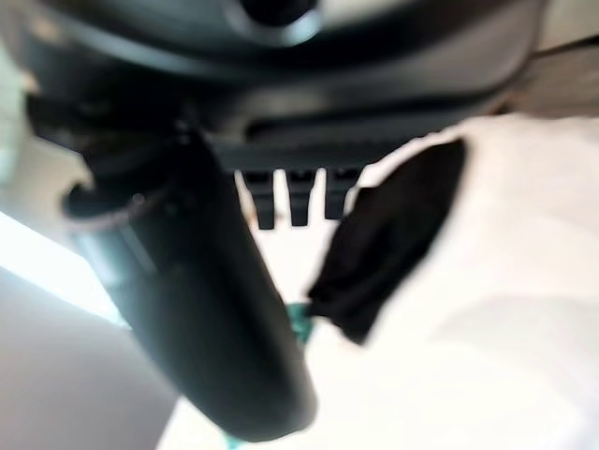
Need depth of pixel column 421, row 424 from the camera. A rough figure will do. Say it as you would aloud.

three hundred five millimetres

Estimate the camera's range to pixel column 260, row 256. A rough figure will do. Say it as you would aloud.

seventy-four millimetres

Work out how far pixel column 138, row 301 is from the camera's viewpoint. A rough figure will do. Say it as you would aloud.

sixty millimetres

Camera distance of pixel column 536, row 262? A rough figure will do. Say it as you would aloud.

two hundred seventy-eight millimetres

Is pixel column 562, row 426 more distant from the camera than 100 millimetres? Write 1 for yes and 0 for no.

1

